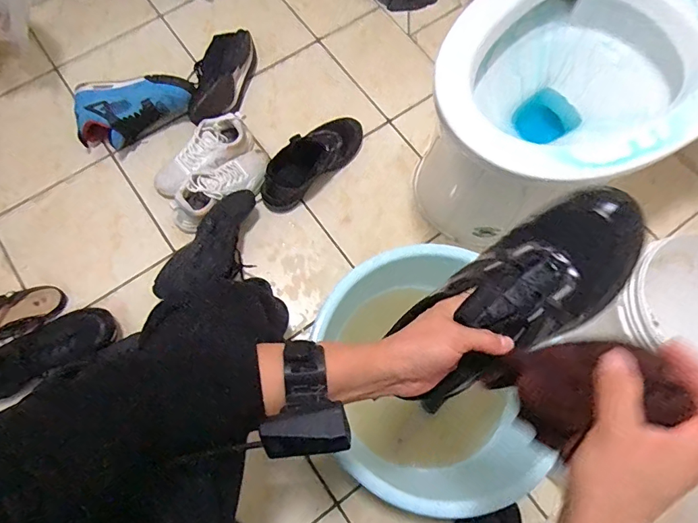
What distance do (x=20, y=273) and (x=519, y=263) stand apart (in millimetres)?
1002

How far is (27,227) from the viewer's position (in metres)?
0.935

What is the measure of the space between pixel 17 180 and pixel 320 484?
960 mm

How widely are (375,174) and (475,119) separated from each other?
0.400 meters

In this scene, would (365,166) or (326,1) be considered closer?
(365,166)

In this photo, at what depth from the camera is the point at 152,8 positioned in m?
1.122

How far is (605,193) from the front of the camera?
1.401 feet

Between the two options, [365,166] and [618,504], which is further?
[365,166]

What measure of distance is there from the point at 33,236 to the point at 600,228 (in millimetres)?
1092

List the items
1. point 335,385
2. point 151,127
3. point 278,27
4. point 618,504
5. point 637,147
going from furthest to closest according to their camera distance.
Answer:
point 278,27, point 151,127, point 637,147, point 335,385, point 618,504

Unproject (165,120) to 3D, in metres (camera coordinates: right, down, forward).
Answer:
(-0.445, -0.342, 1.003)

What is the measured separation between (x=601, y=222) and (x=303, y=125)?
0.797m

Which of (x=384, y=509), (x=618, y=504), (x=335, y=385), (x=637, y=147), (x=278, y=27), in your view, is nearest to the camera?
(x=618, y=504)

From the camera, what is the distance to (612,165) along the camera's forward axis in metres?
0.629

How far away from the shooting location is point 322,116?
108.7cm

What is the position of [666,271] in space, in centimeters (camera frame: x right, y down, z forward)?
(59.7, 2.0, 88.0)

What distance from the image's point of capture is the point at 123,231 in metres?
0.959

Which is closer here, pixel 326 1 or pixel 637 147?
pixel 637 147

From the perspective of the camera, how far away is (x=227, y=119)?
3.119 ft

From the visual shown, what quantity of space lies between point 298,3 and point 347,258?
0.733 meters

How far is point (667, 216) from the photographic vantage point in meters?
1.104

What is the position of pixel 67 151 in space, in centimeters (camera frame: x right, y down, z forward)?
(-71.4, -27.7, 102.5)

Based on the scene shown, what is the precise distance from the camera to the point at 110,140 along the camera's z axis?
38.74 inches
